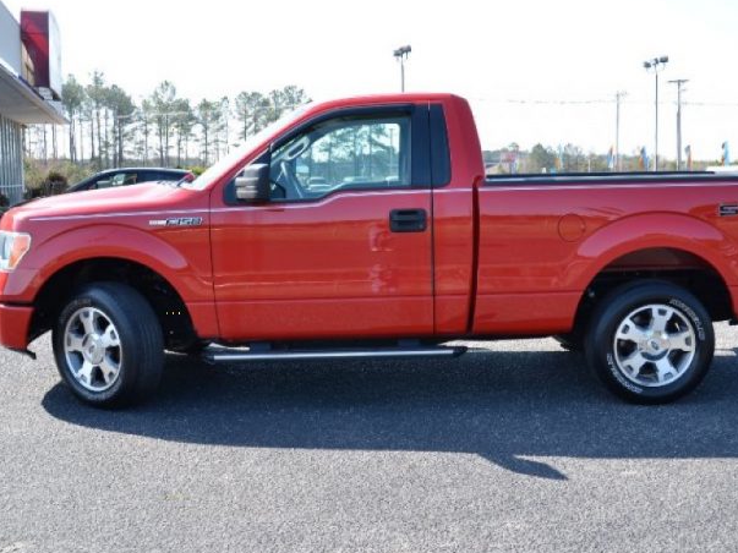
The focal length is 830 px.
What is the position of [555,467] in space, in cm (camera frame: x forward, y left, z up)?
(444, -100, -103)

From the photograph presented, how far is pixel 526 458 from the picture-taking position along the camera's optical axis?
180 inches

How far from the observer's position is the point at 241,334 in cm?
555

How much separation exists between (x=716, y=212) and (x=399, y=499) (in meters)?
2.94

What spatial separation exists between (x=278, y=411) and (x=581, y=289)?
2169 mm

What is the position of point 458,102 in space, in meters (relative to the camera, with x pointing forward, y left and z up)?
(5.55, -0.60, 1.18)

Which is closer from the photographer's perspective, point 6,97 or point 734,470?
point 734,470

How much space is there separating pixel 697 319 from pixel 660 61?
4769 cm

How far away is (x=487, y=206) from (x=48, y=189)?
3557 cm

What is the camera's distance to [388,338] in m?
5.58

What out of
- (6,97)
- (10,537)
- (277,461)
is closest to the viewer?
(10,537)

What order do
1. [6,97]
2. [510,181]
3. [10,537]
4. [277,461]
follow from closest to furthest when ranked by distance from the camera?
[10,537] → [277,461] → [510,181] → [6,97]

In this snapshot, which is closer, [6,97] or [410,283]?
[410,283]

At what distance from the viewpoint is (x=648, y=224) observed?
536 cm

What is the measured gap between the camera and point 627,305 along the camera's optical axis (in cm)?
542

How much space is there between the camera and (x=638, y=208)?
17.6ft

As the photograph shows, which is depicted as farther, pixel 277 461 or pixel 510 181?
pixel 510 181

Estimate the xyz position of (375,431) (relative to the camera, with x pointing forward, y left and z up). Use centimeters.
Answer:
(509, -4, -94)

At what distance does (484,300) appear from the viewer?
545cm

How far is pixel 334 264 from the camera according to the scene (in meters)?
5.39

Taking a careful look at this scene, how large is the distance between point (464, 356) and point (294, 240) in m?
2.28

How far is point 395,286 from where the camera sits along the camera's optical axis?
212 inches

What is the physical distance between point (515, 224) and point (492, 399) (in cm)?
125
